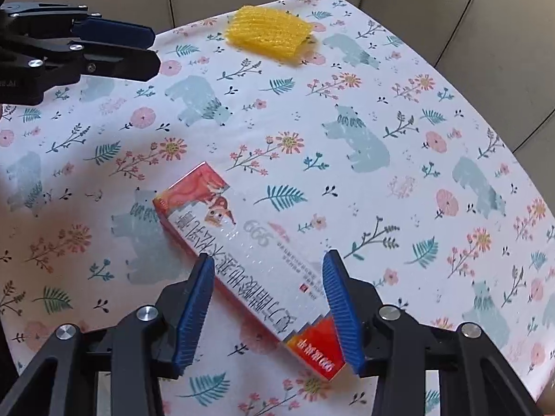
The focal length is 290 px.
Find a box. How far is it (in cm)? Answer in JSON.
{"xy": [208, 216], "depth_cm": 15.1}
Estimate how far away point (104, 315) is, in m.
0.139
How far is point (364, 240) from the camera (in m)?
0.176
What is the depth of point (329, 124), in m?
0.217
